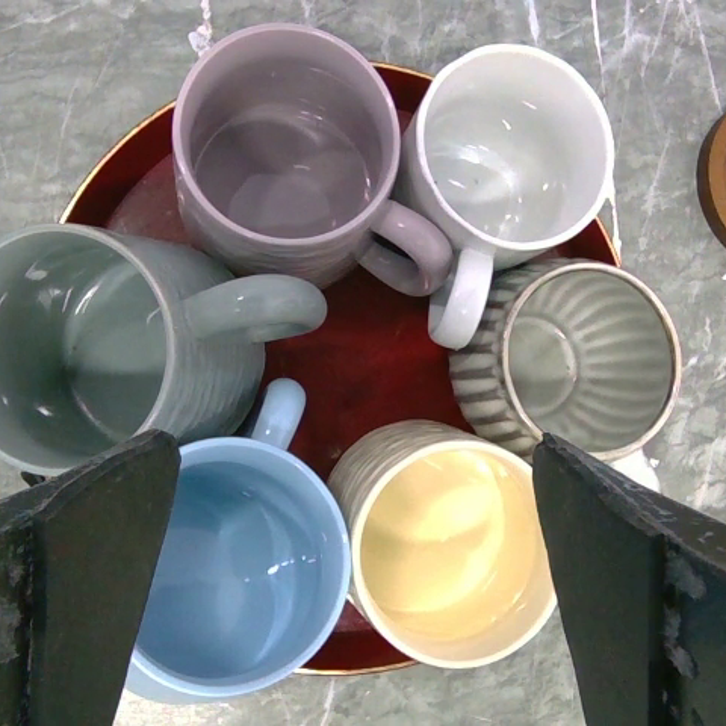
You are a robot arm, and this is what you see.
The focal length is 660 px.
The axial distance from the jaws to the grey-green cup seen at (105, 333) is 12.7 cm.
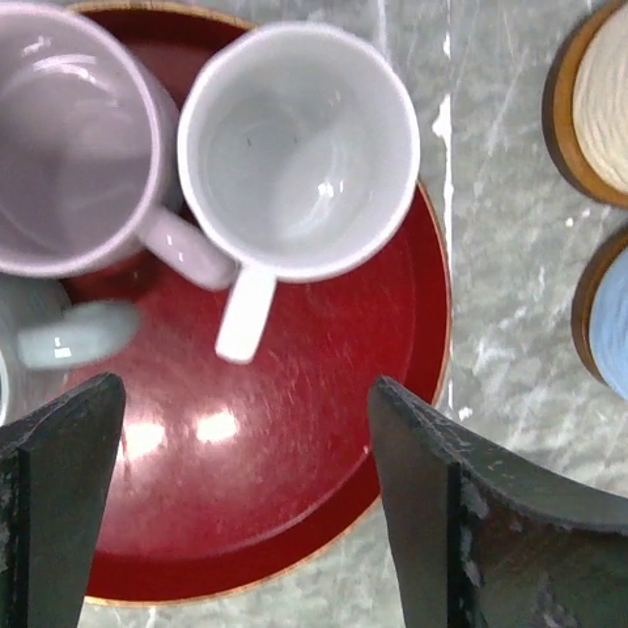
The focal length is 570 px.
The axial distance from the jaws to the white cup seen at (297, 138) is 16.4 cm.
